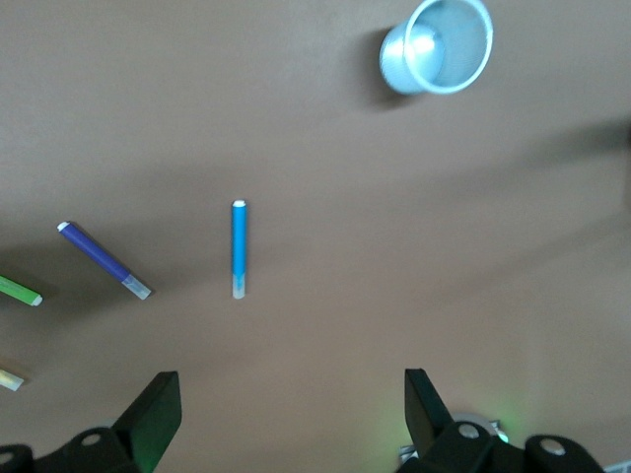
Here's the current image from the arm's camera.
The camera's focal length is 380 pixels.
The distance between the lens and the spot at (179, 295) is 511 mm.
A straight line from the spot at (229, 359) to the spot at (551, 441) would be 510 mm long.
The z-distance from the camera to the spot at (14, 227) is 454 mm.
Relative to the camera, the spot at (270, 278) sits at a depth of 522 mm.
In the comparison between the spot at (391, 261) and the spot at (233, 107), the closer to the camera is the spot at (233, 107).
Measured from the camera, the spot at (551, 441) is 96 mm away.
